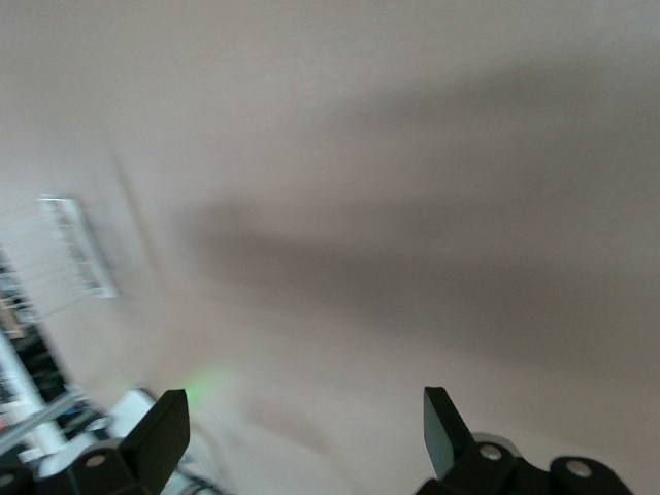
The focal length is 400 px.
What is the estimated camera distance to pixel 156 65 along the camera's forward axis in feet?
1.615

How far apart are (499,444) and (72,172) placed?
87.1 cm

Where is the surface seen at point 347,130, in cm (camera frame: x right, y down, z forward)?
(1.4, -11.2, 37.7)

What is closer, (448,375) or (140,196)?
(448,375)

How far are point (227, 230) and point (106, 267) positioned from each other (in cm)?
46.1

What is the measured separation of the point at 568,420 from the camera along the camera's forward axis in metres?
0.369

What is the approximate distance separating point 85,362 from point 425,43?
1.434 meters

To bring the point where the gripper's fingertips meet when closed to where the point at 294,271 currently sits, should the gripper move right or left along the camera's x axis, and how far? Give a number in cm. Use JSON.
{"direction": "left", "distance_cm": 3.7}

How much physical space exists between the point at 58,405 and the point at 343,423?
1529mm

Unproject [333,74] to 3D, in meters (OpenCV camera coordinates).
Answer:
(0.001, -0.158, 0.361)

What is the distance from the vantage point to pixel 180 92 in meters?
0.487

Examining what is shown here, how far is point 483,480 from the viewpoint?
3.65 inches

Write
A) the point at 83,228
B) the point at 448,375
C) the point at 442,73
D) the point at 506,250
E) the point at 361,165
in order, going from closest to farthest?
the point at 442,73 < the point at 506,250 < the point at 361,165 < the point at 448,375 < the point at 83,228

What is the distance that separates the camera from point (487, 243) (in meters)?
0.344

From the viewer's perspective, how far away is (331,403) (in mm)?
579

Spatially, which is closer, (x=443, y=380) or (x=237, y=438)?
(x=443, y=380)

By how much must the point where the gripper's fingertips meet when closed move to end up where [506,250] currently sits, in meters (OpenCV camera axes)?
(0.158, -0.059, 0.173)

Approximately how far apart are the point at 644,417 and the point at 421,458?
10.63 inches

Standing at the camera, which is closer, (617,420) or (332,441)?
(617,420)

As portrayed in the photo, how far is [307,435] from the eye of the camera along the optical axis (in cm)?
65.7

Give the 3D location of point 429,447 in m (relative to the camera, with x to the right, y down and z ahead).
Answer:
(0.035, 0.071, 0.141)

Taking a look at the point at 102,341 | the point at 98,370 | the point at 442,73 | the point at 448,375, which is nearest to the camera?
the point at 442,73

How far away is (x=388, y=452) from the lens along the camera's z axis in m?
0.550

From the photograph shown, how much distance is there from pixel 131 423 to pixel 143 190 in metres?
0.669

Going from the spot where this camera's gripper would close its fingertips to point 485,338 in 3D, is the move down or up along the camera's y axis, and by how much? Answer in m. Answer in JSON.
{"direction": "down", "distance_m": 0.027}

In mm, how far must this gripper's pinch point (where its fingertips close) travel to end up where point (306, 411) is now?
506

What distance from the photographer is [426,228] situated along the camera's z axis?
37.2cm
